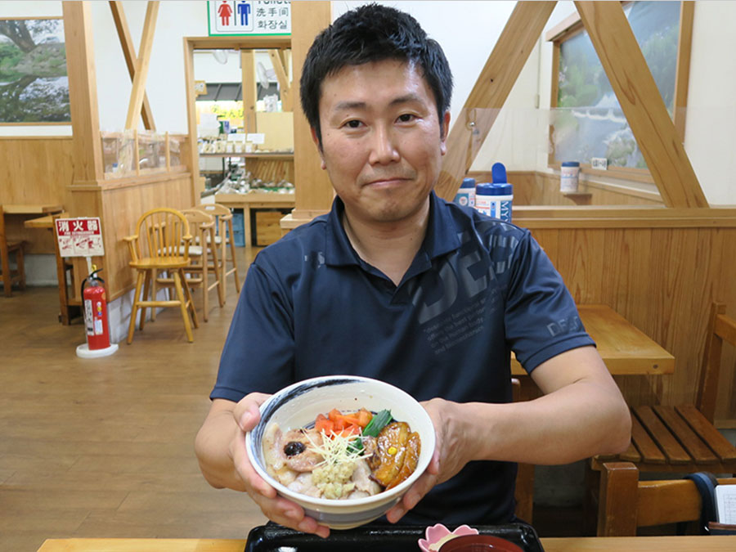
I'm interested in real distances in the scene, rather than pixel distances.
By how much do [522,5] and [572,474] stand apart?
1.81 metres

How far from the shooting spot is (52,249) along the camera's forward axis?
20.6 feet

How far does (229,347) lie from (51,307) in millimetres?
5081

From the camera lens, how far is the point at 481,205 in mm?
2227

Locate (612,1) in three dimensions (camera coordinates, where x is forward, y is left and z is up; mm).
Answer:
(2322, -926, 1042)

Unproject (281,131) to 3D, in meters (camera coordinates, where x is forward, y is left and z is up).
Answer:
(8.49, 1.20, 2.01)

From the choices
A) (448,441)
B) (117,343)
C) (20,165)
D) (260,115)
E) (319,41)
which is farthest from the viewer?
(260,115)

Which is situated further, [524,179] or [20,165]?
[20,165]

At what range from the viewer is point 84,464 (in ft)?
9.00

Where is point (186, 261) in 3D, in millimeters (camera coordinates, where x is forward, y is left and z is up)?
(4625, 1374, 111)

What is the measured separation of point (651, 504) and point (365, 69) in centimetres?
89

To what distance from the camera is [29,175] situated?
237 inches

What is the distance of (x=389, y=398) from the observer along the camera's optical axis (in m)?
0.82

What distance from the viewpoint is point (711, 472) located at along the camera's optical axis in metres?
1.83

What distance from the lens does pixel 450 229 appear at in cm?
120

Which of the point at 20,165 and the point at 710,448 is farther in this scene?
the point at 20,165

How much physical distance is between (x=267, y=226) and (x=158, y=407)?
5.07 metres

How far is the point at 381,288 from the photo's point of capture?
116 cm

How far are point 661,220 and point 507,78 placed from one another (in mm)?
819

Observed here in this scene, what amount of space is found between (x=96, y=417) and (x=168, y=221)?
7.94 ft

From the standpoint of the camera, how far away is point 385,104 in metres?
1.04

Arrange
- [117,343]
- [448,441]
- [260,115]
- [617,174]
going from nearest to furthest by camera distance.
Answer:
[448,441] < [617,174] < [117,343] < [260,115]

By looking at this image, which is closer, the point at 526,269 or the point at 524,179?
the point at 526,269
